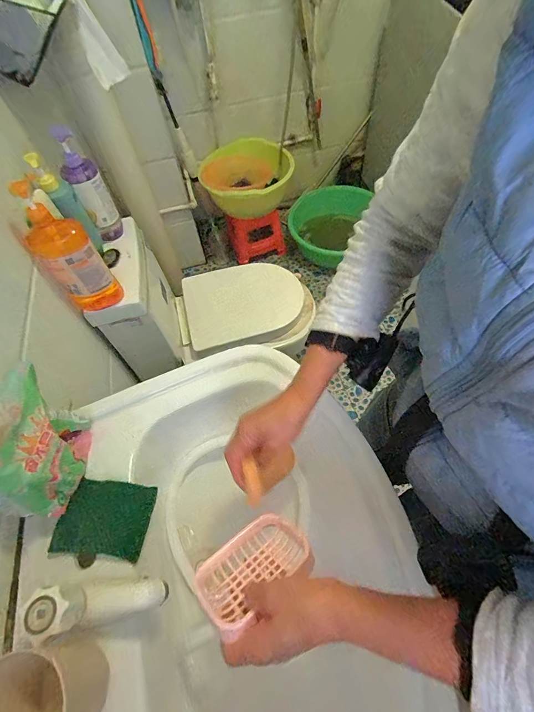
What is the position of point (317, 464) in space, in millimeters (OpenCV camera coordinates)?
(74, 159, 486)

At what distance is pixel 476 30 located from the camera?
206 millimetres

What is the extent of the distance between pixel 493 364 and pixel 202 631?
51.6cm

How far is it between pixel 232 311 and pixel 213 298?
0.269ft

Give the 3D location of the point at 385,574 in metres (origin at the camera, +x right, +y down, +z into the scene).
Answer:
(0.142, 0.261, 0.396)

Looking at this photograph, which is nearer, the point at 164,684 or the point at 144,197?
the point at 164,684

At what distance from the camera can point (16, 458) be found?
0.342 m

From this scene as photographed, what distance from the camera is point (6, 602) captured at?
366 mm

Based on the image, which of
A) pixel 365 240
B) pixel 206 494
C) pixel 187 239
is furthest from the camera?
pixel 187 239

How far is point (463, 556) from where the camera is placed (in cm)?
29.1

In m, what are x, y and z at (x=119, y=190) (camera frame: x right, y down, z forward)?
(-0.630, -0.709, 1.419)

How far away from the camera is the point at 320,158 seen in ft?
6.632

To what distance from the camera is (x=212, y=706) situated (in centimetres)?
39.9

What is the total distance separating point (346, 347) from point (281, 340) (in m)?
0.754

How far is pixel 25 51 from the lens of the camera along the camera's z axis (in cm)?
65.2

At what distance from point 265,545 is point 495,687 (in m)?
0.235

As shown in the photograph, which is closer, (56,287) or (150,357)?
(56,287)

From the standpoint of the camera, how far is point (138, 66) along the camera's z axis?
4.020ft

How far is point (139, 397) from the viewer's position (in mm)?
520

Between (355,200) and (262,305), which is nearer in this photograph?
(262,305)

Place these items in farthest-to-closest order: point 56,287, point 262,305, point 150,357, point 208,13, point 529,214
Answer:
point 208,13
point 262,305
point 150,357
point 56,287
point 529,214

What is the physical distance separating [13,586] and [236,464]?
286 millimetres

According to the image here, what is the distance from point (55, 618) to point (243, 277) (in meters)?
1.079
